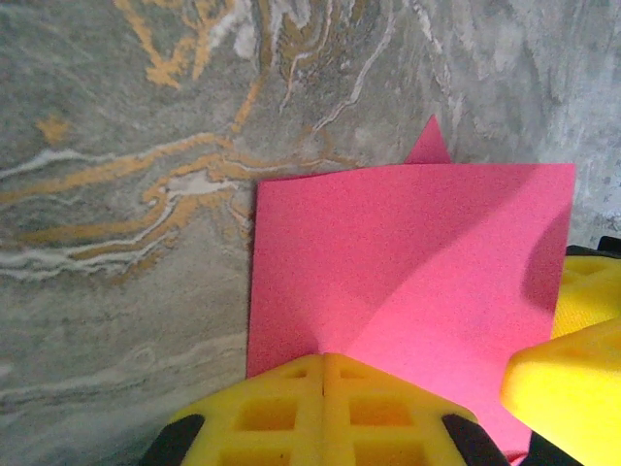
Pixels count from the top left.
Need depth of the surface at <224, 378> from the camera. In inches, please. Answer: The camera sees the surface at <224, 378> at a depth of 2.8 inches.
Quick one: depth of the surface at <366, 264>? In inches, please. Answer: In this image, the depth of the surface at <366, 264> is roughly 3.6 inches.
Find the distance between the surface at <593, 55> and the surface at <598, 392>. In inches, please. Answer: The surface at <593, 55> and the surface at <598, 392> are 8.5 inches apart.
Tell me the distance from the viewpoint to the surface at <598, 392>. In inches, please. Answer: In camera coordinates, the surface at <598, 392> has a depth of 3.3 inches.
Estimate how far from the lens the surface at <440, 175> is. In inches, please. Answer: The surface at <440, 175> is at a depth of 4.1 inches.
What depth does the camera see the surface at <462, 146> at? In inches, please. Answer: From the viewpoint of this photo, the surface at <462, 146> is 4.7 inches away.
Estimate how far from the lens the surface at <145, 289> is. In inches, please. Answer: Along the camera's viewing axis, the surface at <145, 289> is 2.1 inches out.
